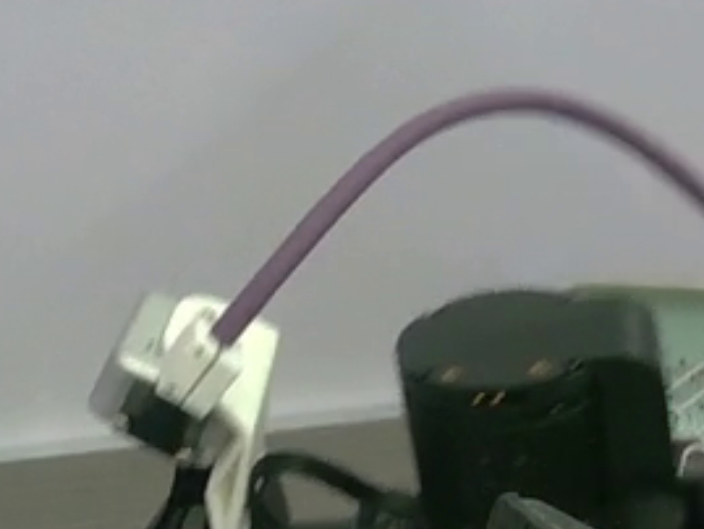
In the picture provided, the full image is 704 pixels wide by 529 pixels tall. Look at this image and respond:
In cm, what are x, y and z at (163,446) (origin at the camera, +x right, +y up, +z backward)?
(-5.2, -5.0, -27.6)

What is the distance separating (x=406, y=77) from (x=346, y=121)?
0.184 feet

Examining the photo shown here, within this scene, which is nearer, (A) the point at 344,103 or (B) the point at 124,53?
(B) the point at 124,53

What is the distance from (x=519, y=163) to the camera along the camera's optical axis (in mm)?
889

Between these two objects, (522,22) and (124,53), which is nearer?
(124,53)

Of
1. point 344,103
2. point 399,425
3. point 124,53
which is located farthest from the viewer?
point 399,425

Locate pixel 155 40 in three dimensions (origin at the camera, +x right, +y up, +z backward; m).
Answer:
(-0.139, 0.156, -0.733)

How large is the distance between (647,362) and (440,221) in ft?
2.079

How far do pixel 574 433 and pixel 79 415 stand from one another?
25.54 inches

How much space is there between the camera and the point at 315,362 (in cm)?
90.3

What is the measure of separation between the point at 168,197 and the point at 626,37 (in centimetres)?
38.6

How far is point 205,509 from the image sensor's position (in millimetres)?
296

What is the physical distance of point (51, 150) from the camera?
2.418 ft

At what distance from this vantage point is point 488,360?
0.264m

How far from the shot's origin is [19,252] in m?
0.760

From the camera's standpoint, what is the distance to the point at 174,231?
0.800m

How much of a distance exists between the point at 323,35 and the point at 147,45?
130 mm

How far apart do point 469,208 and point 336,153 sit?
0.444ft

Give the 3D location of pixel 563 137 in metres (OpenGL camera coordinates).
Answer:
(0.171, 0.102, -0.896)

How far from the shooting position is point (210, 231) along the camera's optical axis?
81.2 centimetres

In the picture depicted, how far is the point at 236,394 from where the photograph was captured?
279mm

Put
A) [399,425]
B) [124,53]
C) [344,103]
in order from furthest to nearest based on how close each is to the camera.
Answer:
1. [399,425]
2. [344,103]
3. [124,53]
